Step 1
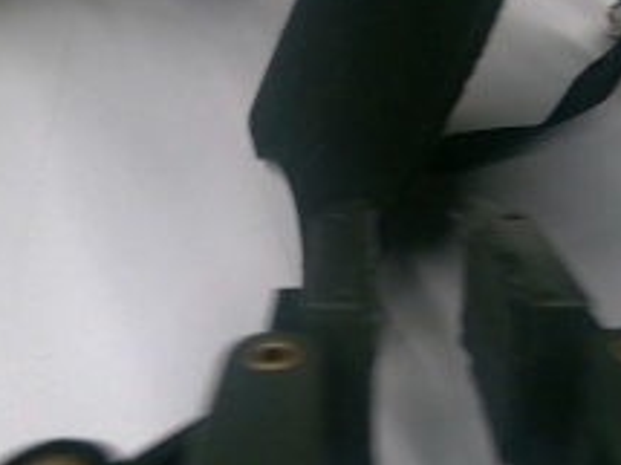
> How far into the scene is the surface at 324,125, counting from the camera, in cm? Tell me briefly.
The surface at 324,125 is at a depth of 12.8cm.
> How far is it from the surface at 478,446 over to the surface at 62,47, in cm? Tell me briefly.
Straight-line distance, the surface at 478,446 to the surface at 62,47: 17.9cm.
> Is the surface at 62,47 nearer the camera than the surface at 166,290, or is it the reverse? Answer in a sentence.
Looking at the surface at 62,47 and the surface at 166,290, what sits nearer the lens is the surface at 166,290.
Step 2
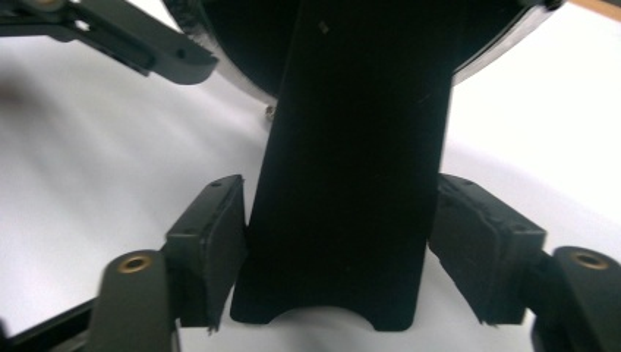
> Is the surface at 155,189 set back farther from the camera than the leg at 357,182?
yes
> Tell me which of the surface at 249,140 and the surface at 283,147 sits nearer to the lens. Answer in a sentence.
Between the surface at 283,147 and the surface at 249,140, the nearer to the camera turns out to be the surface at 283,147.
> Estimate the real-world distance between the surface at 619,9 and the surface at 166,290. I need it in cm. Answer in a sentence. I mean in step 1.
Between the surface at 619,9 and the surface at 166,290, the distance is 15.1cm.
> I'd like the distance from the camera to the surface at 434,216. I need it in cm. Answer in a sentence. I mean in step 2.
The camera sees the surface at 434,216 at a depth of 9.5cm.
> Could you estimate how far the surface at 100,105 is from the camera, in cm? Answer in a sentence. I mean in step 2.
From where the picture was taken, the surface at 100,105 is about 18.0cm away.
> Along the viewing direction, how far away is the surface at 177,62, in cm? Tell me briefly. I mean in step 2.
The surface at 177,62 lies at roughly 10.4cm from the camera.
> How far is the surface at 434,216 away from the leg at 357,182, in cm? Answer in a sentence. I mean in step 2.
The actual distance between the surface at 434,216 and the leg at 357,182 is close to 2.5cm.
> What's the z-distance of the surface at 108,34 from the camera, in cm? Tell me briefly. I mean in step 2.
The camera is separated from the surface at 108,34 by 10.1cm.
